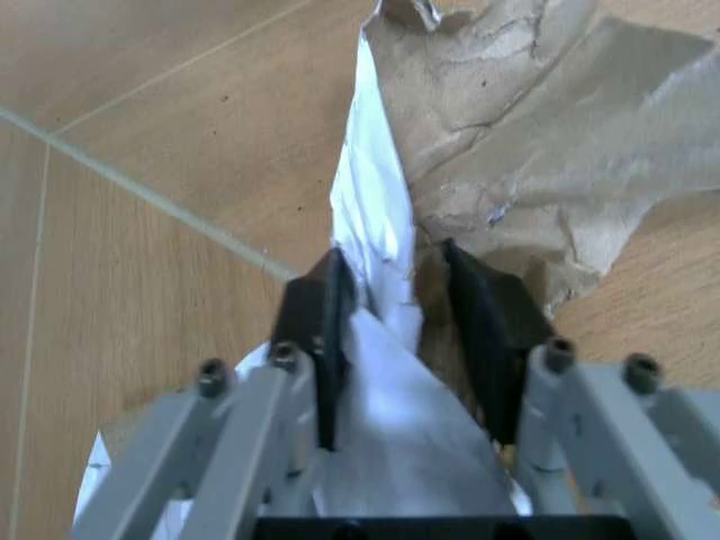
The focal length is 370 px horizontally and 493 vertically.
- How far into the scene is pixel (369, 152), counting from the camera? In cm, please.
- The distance between the camera and pixel (369, 152) comes out to 13.5 centimetres.
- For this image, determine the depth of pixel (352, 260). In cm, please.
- Pixel (352, 260) has a depth from the camera of 13.2 centimetres.
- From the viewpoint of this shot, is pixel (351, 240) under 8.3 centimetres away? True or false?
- False.
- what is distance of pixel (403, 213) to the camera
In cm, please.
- The distance from the camera to pixel (403, 213) is 12.7 centimetres.
